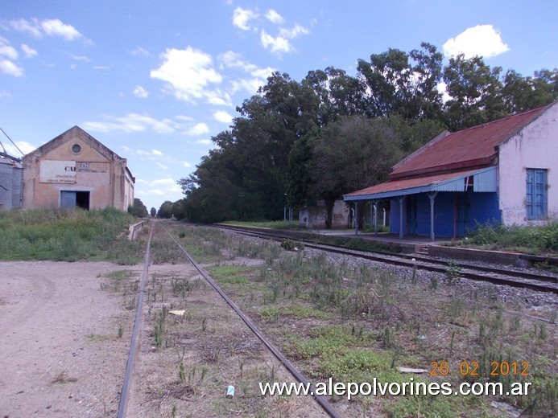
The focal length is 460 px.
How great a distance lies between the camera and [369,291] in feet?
27.2

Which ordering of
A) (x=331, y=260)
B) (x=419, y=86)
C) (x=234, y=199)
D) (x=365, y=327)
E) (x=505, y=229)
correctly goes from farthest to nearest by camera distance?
(x=234, y=199) → (x=419, y=86) → (x=505, y=229) → (x=331, y=260) → (x=365, y=327)

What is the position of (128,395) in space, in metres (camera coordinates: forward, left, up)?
(4.45, 1.45, -1.80)

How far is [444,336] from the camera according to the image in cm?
634

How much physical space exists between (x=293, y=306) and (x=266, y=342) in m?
2.41

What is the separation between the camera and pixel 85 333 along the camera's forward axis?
22.4 feet

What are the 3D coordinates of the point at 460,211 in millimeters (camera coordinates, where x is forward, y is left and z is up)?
(23359, -9131, -101)

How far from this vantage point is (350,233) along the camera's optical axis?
34.1 meters

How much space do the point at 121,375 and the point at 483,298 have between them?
6793 mm

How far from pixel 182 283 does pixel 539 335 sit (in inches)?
297

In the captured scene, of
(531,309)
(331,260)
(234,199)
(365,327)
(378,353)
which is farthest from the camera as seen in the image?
(234,199)

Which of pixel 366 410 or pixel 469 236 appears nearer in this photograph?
pixel 366 410

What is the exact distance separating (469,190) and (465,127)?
34421 millimetres

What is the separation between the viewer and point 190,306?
8.66 meters

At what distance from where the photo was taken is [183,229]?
4316 cm

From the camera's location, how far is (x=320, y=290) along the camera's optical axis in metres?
9.43

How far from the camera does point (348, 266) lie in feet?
47.4

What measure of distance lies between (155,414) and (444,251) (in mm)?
16416

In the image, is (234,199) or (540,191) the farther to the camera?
(234,199)

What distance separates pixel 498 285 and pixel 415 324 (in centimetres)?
530

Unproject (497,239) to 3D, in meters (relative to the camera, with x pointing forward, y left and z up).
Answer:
(18.81, -8.86, -1.26)

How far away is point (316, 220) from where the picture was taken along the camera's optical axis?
46.7 metres
